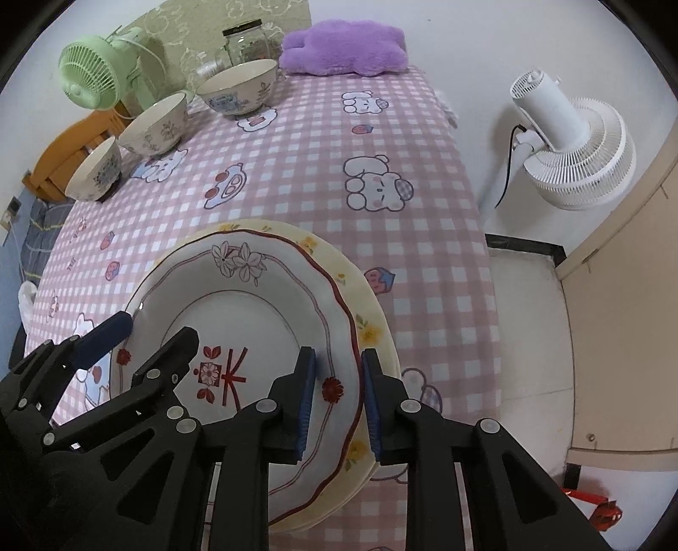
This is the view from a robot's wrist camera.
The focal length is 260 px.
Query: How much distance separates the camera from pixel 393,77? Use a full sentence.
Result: Pixel 393,77 is at a depth of 32.9 centimeters.
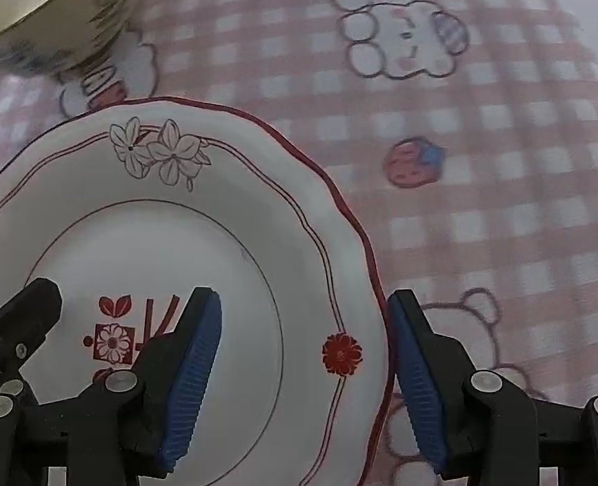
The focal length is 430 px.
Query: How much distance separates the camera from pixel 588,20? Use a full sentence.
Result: Pixel 588,20 is at a depth of 39.3 centimeters.
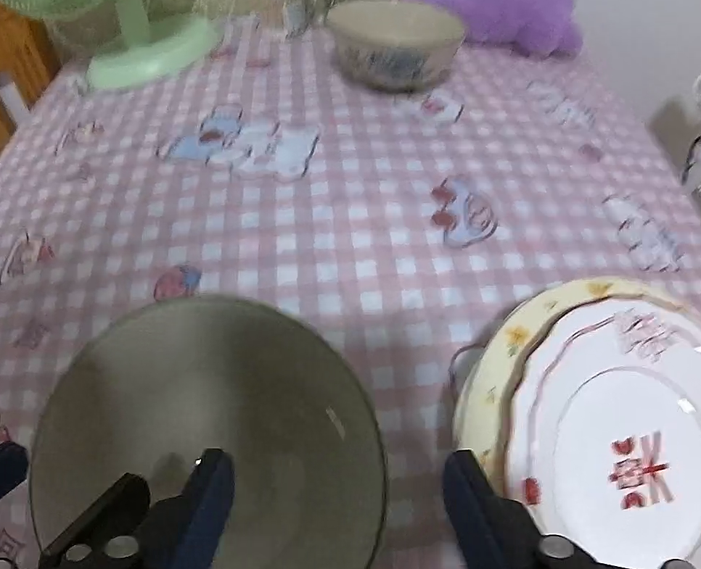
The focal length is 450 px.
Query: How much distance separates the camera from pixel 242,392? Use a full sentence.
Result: Pixel 242,392 is at a depth of 15.7 centimeters.
